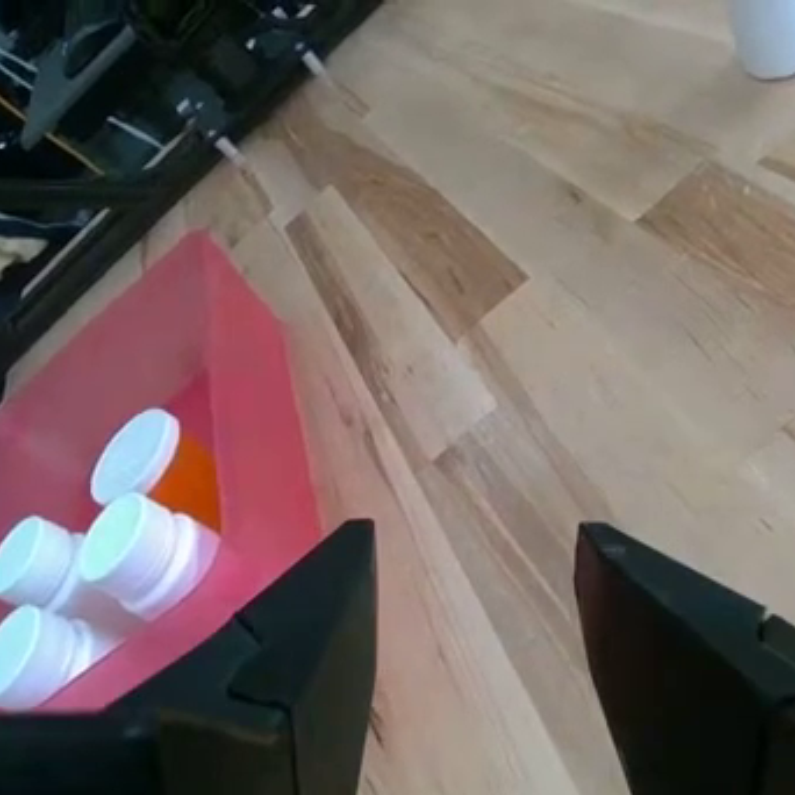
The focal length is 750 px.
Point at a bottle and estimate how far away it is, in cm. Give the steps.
Pixel: (147, 556)
Edges: (117, 598), (173, 512)
Span in the image = √((173 − 117)² + (598 − 512)²) = 103 px
Actual span ≈ 3.6 cm
Distance from the camera = focal length × actual span ÷ span in the image = 750 × 3.6 ÷ 103 = 26.2 cm
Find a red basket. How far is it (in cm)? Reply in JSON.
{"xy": [182, 352], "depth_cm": 45.6}
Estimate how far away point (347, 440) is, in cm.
34.5
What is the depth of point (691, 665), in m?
0.069
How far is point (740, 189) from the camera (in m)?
0.283
